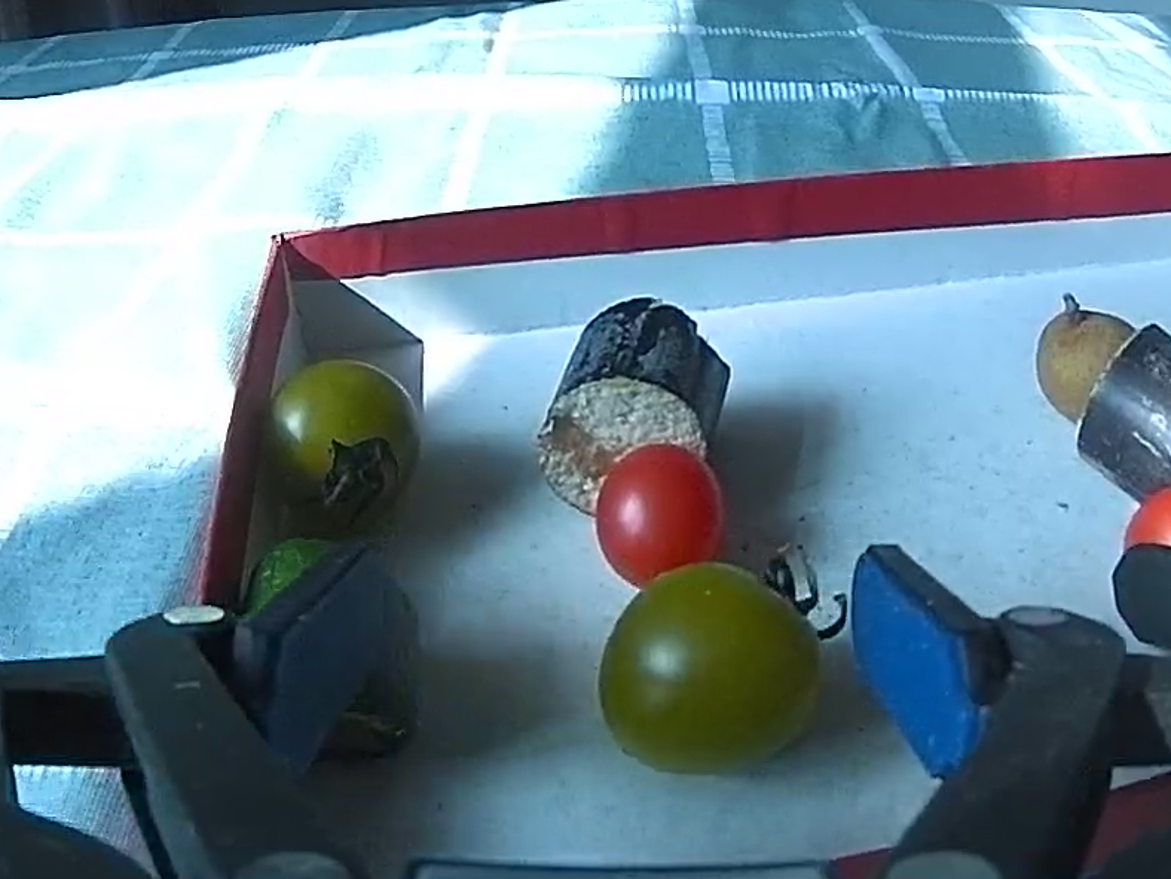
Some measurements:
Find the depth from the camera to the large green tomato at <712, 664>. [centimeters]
15.2
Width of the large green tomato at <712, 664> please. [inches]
1.3
